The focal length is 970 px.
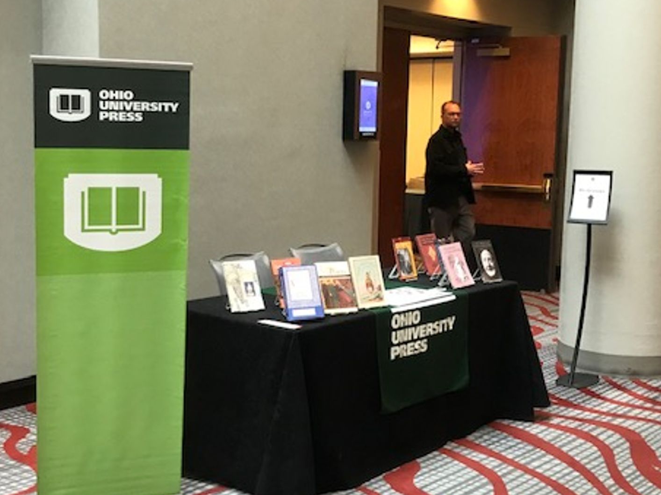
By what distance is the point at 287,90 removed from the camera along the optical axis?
6.13 metres

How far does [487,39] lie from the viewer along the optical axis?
930cm

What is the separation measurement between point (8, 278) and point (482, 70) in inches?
222

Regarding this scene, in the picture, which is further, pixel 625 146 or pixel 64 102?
pixel 625 146

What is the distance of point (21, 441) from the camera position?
4.67 metres

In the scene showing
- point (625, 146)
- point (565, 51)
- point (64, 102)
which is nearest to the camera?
point (64, 102)

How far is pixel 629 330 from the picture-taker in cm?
608

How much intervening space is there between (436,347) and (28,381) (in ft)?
7.65

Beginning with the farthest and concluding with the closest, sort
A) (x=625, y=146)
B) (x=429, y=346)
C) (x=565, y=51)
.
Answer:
(x=565, y=51)
(x=625, y=146)
(x=429, y=346)

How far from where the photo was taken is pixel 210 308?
4170 millimetres

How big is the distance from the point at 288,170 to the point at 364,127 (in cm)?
73

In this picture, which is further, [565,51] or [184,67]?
[565,51]

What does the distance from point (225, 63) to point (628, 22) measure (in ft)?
7.97

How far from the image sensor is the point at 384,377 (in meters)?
4.20

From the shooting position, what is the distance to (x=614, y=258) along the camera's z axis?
604 centimetres

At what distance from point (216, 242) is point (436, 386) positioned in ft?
6.10

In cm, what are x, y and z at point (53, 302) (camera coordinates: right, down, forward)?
(-103, 20, 356)

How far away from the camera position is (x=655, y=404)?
5590 millimetres

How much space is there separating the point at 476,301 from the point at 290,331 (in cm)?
137

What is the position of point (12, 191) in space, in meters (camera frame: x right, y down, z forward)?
(-1.69, -0.30, 5.10)

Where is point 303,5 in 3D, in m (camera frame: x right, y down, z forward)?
(-0.17, -1.55, 6.18)

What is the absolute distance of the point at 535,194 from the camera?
906 centimetres

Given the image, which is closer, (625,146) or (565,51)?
(625,146)
